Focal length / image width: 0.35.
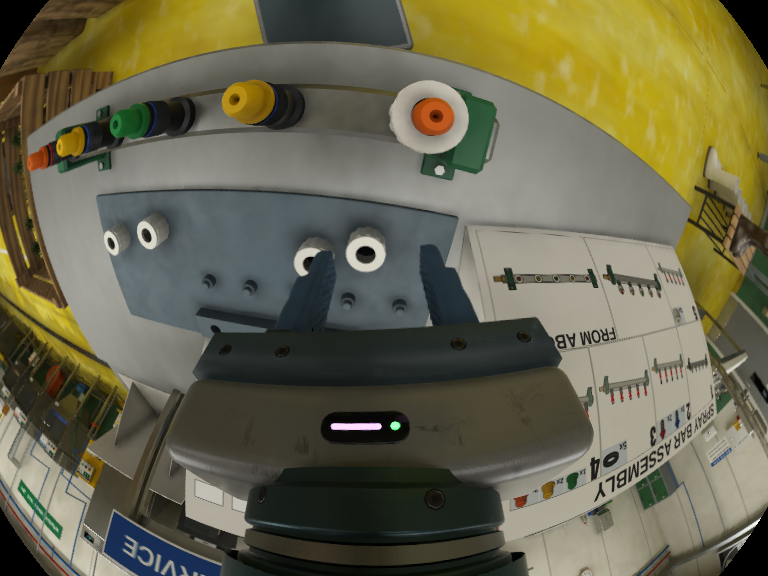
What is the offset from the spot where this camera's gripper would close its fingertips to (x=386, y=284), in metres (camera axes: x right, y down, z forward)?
(0.007, 0.012, 0.134)

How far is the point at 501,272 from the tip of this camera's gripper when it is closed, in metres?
0.14

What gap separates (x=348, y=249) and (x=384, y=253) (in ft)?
0.11

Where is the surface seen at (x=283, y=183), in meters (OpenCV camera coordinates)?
(-0.100, -0.104, 0.238)

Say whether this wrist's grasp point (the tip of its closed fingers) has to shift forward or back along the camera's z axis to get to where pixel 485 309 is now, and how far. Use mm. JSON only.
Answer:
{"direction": "forward", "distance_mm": 56}

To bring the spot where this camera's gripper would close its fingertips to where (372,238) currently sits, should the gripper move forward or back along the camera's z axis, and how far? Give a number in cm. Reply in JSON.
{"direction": "forward", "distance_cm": 7.5}

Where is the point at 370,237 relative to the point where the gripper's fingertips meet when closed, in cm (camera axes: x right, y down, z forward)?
(-0.8, -2.9, 7.5)

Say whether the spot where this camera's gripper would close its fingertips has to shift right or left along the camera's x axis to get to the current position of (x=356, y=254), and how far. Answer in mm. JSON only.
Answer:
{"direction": "left", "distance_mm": 24}

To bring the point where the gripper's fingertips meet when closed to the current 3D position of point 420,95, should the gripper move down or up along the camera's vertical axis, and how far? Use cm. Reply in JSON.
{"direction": "up", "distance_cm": 7.2}

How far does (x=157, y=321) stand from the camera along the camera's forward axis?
1.078 ft

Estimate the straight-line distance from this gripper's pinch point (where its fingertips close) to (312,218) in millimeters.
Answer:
123

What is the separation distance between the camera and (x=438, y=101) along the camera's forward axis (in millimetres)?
91

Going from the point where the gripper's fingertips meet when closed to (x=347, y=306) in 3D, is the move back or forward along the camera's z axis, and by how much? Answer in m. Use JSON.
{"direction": "forward", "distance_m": 0.129}

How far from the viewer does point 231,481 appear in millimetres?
44

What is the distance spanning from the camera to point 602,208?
0.25m

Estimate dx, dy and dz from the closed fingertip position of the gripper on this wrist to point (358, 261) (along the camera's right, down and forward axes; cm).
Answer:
(-2.0, -0.9, 8.8)

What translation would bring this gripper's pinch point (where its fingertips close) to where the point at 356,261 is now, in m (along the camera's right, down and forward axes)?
(-0.022, -0.009, 0.088)

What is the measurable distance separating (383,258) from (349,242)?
0.116ft

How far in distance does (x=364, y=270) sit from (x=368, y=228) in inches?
1.62

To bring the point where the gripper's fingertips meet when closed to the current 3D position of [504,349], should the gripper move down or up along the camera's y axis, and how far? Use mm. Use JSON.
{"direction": "down", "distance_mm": 33}
